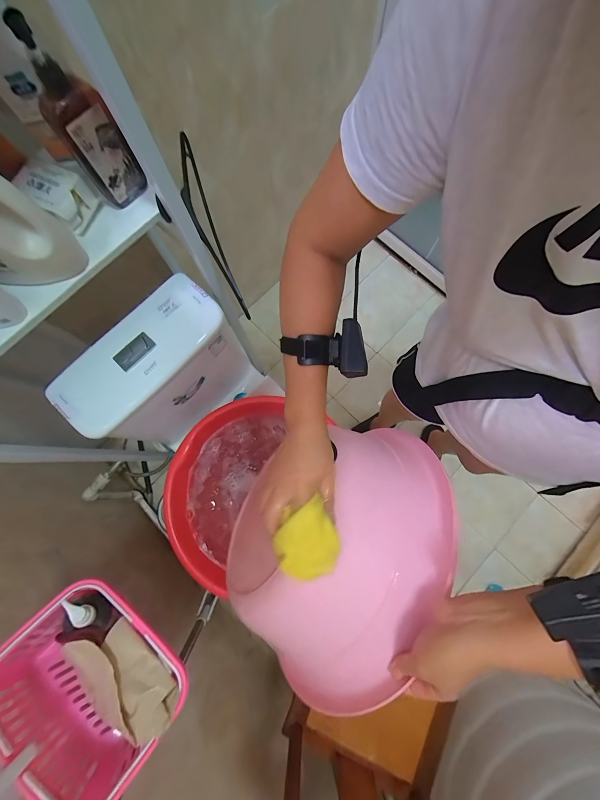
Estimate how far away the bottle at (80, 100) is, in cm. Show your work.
Edge pixels: (2, 11), (142, 193)
Physical size ≈ 29.6 cm
Apparent size = sqrt((142 - 2)^2 + (193 - 11)^2) = 230 px
Focal length ≈ 300 px
Distance = focal length * physical size / apparent size = 300 * 29.6 / 230 = 38.6 cm
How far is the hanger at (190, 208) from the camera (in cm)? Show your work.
Edge pixels: (181, 131), (248, 320)
Physical size ≈ 42.8 cm
Apparent size = sqrt((248 - 181)^2 + (320 - 131)^2) = 201 px
Distance = focal length * physical size / apparent size = 300 * 42.8 / 201 = 63.9 cm
